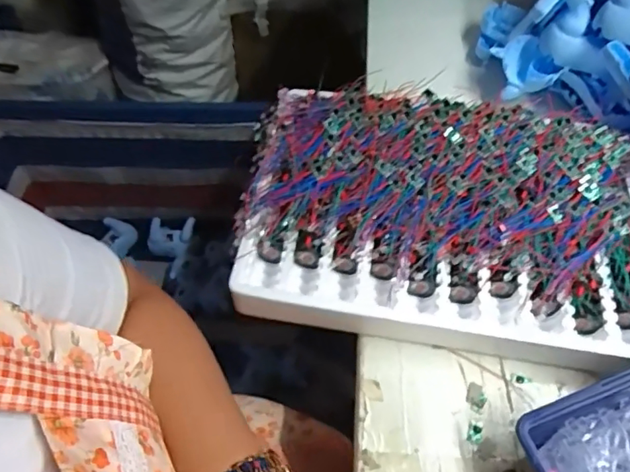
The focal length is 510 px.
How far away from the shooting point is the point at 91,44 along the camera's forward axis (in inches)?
46.24

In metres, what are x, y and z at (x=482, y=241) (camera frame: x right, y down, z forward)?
(0.142, 0.005, 0.434)

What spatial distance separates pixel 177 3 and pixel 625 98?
2.734 ft

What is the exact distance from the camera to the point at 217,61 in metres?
1.159

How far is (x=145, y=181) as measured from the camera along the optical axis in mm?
1165

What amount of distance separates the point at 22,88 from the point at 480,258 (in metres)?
1.069

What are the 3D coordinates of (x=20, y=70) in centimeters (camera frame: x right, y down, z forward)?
(-64.8, -36.5, 112.4)

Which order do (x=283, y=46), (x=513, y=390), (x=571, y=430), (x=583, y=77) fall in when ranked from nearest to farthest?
(x=571, y=430)
(x=513, y=390)
(x=583, y=77)
(x=283, y=46)

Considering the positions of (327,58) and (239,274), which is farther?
(327,58)

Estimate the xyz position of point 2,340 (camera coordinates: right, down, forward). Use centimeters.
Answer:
(-12.6, 4.2, 20.6)

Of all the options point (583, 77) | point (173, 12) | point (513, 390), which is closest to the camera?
point (513, 390)

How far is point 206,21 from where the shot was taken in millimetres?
1084

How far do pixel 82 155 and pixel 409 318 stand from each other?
3.079ft

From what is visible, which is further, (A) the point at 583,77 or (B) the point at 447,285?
(A) the point at 583,77

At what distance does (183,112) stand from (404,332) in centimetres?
75.3

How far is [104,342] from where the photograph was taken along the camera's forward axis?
0.251 metres

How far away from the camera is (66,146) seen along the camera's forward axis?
1.083 meters

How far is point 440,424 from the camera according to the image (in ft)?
1.289

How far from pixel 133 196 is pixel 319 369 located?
601mm

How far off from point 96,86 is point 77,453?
111.5cm

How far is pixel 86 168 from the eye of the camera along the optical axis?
44.48 inches

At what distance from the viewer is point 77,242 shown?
1.033 feet

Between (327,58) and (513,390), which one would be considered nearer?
(513,390)
